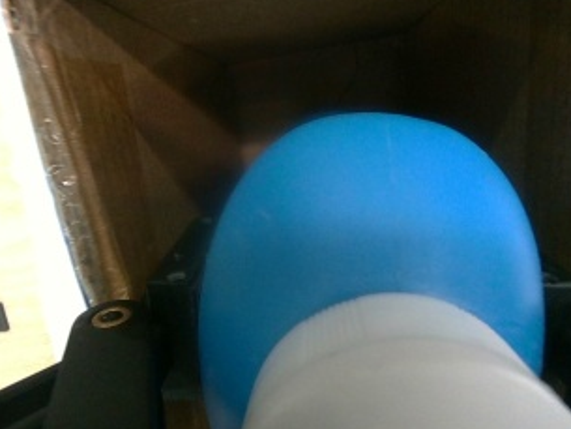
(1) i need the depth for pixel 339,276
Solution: 6.5 centimeters
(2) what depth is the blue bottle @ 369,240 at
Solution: 6.5 centimeters
